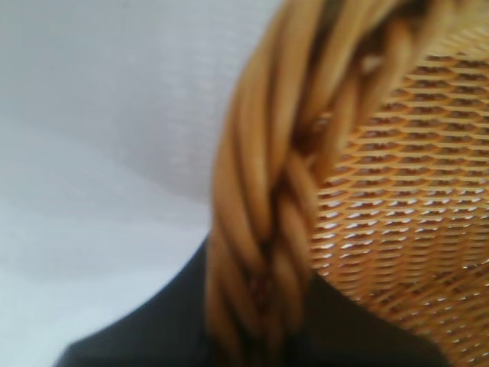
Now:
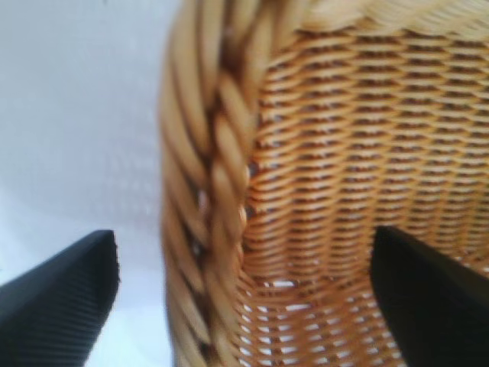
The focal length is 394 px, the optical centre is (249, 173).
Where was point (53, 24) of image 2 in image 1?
[79, 21]
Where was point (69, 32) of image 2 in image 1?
[92, 28]
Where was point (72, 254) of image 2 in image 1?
on the gripper
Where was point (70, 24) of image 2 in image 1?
[93, 21]
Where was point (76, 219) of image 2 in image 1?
[80, 189]
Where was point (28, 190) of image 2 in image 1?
[42, 160]
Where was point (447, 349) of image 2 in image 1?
on the gripper
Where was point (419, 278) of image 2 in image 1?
on the gripper
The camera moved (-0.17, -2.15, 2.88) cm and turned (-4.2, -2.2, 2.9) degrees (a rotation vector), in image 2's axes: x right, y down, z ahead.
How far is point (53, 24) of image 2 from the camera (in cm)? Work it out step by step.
Same point in image 1: (79, 21)
Lens distortion: small
Corrected for the turn = (79, 21) rotated by (4.2, 2.2, -2.9) degrees = (84, -2)
Disparity in x = 84 - 53 = 31 px
Pixels from centre = 84 - 249 = -165 px
Depth = (focal length * move right - pixels from centre * move ahead) / disparity = (394 * (-0.17) - (-165) * 2.88) / 31 = (-66.98 - (-475.2)) / 31 = 408.22 / 31 = 13.2 cm
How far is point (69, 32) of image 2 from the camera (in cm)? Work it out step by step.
Same point in image 1: (92, 28)
Lens distortion: small
Corrected for the turn = (92, 28) rotated by (4.2, 2.2, -2.9) degrees = (97, 5)
Disparity in x = 97 - 69 = 28 px
Pixels from centre = 97 - 249 = -152 px
Depth = (focal length * move right - pixels from centre * move ahead) / disparity = (394 * (-0.17) - (-152) * 2.88) / 28 = (-66.98 - (-437.76)) / 28 = 370.78 / 28 = 13.2 cm
